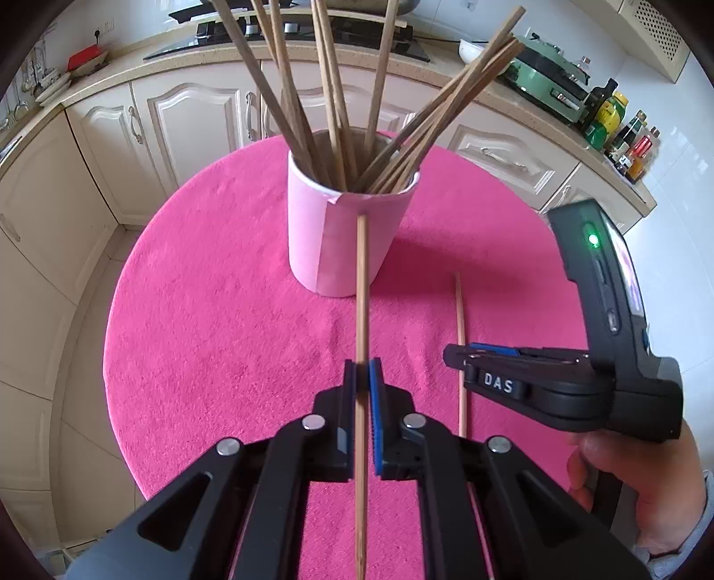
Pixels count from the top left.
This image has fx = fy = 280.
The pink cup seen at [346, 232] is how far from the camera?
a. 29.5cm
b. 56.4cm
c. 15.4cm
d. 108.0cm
c. 15.4cm
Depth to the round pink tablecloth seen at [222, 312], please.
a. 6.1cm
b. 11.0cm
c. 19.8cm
c. 19.8cm
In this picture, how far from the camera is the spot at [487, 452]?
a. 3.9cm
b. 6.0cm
b. 6.0cm
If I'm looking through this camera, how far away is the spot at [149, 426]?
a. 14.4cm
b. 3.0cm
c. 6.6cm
a. 14.4cm
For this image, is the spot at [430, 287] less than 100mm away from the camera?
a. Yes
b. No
b. No
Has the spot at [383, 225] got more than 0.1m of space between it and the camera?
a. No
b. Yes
b. Yes
